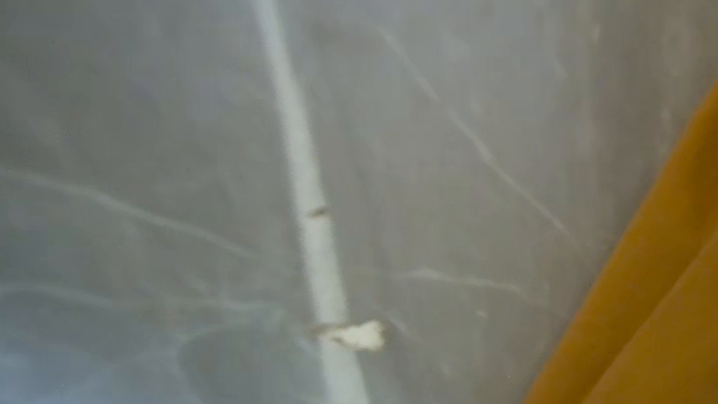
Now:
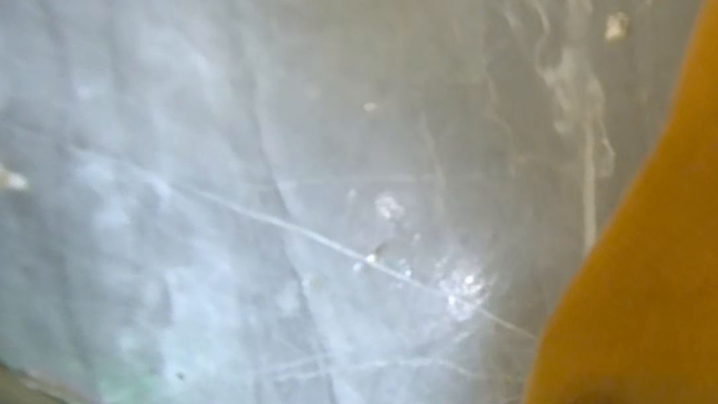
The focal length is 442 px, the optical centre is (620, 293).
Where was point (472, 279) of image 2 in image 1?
moved
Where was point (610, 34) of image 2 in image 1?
moved
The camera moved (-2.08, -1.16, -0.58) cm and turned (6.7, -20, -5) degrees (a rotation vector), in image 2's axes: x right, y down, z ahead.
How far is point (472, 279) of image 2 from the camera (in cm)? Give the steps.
Same point in image 1: it moved, so can't triangulate
Depth ≈ 7.3 cm
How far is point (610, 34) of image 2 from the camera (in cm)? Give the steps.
Same point in image 1: it moved, so can't triangulate
Depth ≈ 6.4 cm
